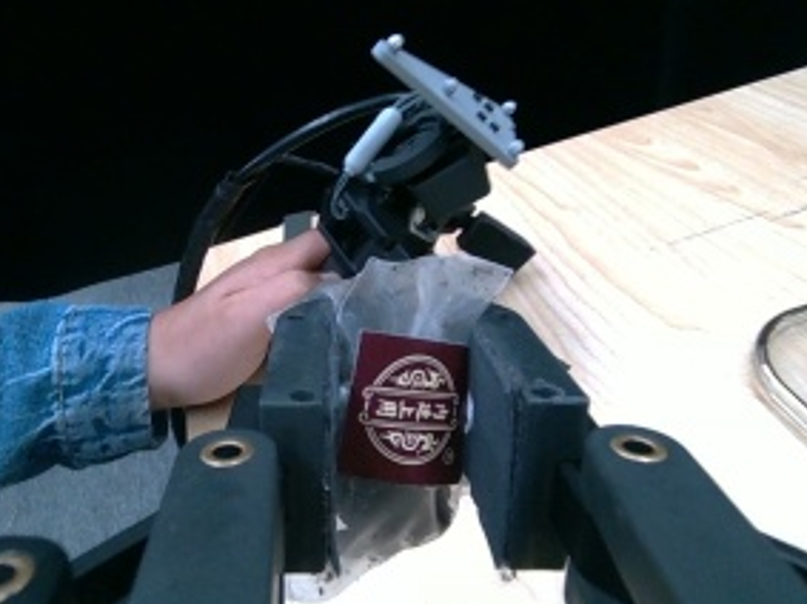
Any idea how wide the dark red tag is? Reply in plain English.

I'd put it at 1.7 centimeters.

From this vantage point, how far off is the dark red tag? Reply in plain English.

It's about 9.1 centimeters away.

